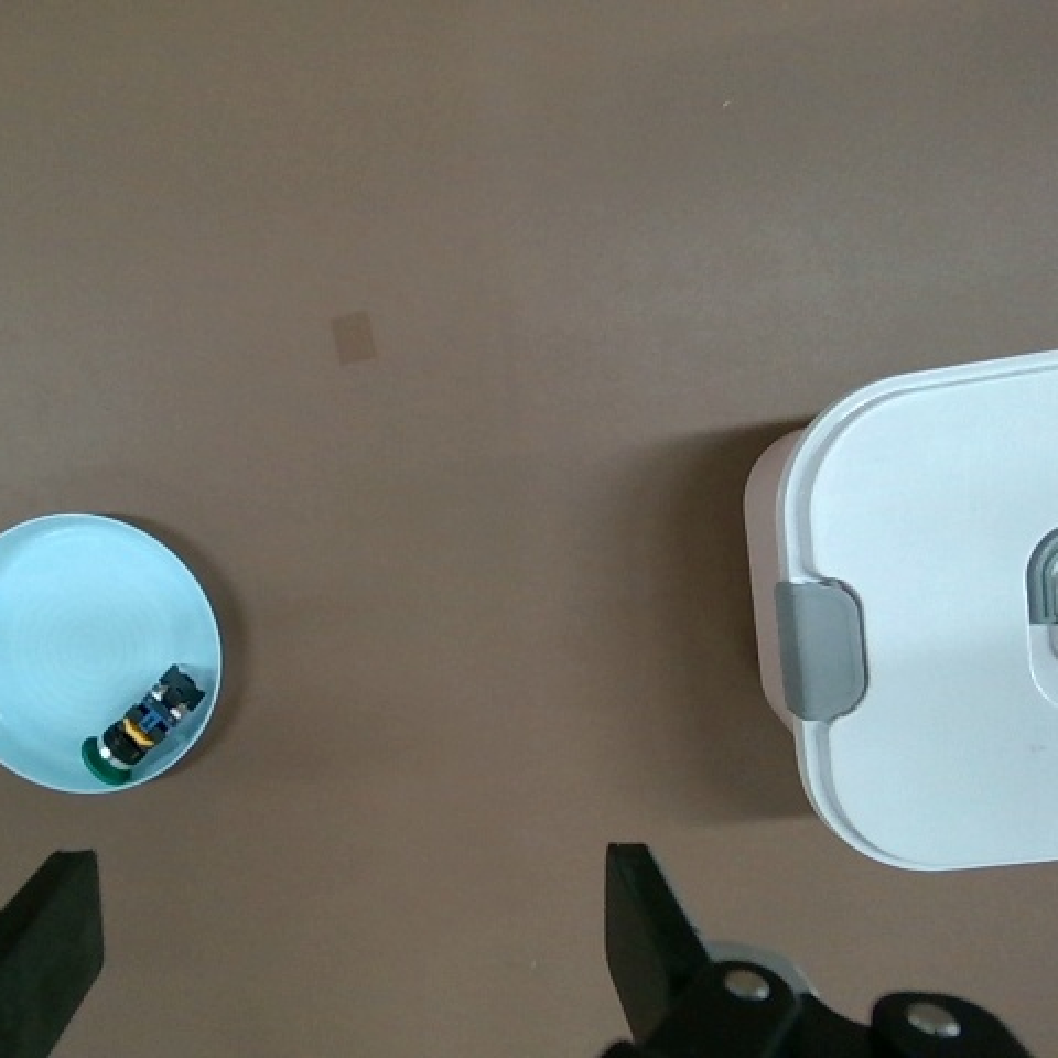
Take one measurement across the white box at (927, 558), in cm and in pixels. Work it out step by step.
True size ≈ 23.2 cm
Edges: (927, 371), (927, 871)
Size in pixels = 871 - 371 = 500 px
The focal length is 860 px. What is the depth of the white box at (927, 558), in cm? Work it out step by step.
Distance = focal length · true size / size in pixels = 860 · 23.2 / 500 = 39.9 cm
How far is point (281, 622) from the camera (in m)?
0.558
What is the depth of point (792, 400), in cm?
52.7
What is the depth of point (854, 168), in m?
0.512
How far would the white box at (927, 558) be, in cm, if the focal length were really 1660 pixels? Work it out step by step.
Distance = focal length · true size / size in pixels = 1660 · 23.2 / 500 = 77.0 cm
